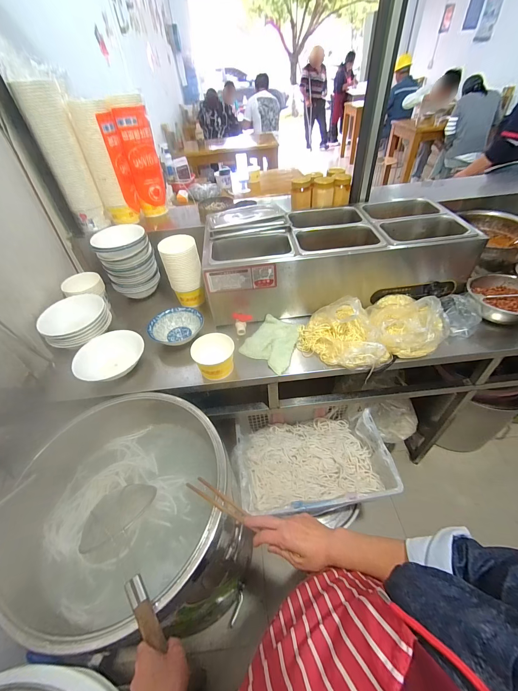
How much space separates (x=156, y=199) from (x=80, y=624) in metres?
1.287

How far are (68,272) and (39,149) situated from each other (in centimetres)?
39.5

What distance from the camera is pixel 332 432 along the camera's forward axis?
1.076 meters

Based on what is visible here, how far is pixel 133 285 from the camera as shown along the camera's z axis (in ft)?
3.524

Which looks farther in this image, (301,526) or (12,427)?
(12,427)

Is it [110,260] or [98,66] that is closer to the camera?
[110,260]

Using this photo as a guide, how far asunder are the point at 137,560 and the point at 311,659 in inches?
21.65

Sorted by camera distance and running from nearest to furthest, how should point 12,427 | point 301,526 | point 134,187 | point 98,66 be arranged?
point 301,526
point 12,427
point 134,187
point 98,66

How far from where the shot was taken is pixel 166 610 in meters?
0.493

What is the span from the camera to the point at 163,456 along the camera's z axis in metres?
0.805

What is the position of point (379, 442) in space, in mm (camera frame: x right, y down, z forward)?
(396, 317, 936)

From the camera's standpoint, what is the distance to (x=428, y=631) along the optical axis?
174 millimetres

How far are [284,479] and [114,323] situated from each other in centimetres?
82.2

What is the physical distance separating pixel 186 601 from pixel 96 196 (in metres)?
1.288

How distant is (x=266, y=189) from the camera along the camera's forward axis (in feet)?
7.515

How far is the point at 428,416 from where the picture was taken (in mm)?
1356

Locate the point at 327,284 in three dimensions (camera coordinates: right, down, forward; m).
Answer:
(0.235, -0.208, 0.971)

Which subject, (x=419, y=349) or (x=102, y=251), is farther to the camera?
(x=102, y=251)

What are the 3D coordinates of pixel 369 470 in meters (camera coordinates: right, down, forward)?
(0.373, 0.424, 0.965)

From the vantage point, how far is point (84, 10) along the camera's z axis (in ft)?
5.099

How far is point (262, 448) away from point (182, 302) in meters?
0.606

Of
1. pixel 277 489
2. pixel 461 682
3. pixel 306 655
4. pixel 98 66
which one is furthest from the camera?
pixel 98 66

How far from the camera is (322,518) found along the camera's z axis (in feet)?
3.231
